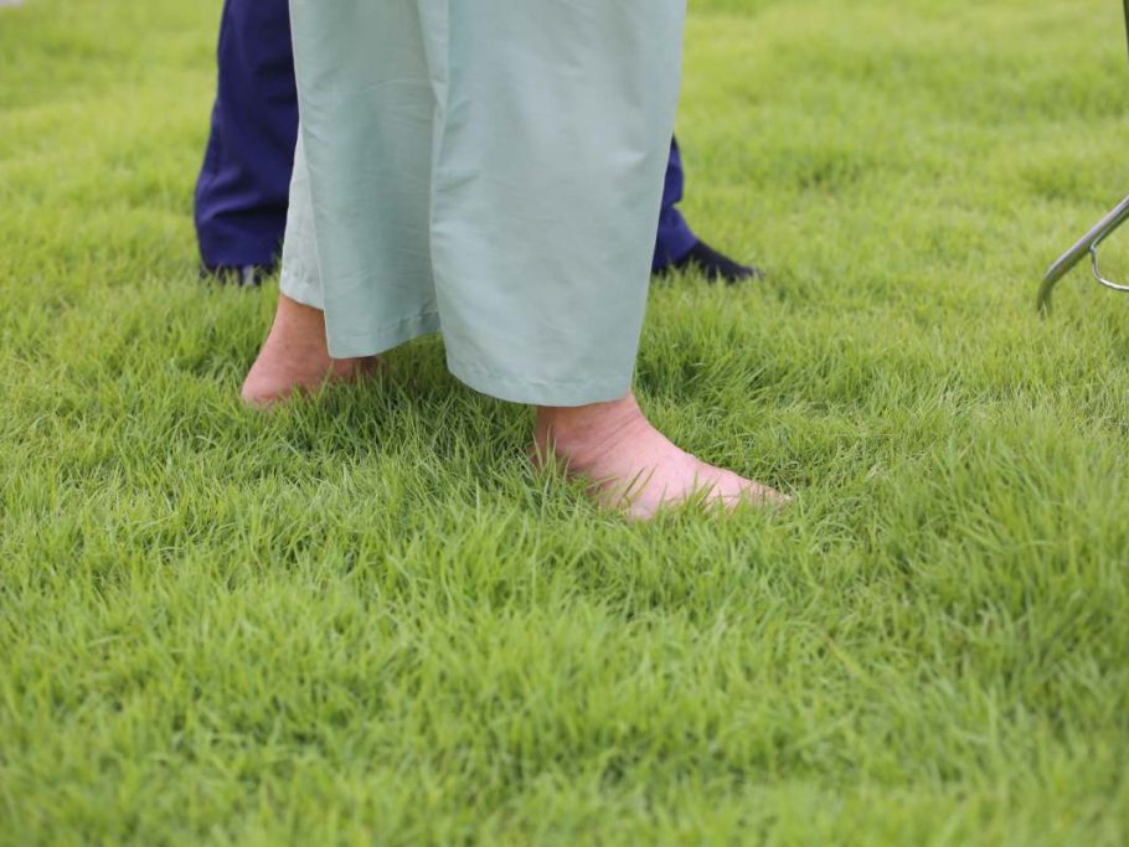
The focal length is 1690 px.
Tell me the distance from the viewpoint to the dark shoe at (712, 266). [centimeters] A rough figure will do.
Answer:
221 centimeters
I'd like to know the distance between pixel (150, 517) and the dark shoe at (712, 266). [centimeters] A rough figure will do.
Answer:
87 centimeters
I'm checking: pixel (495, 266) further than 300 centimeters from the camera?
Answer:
No
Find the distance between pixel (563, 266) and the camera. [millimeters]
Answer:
1550 millimeters
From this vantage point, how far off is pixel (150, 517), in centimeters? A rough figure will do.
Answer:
160 centimeters
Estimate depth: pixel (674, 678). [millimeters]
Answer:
1398 millimeters
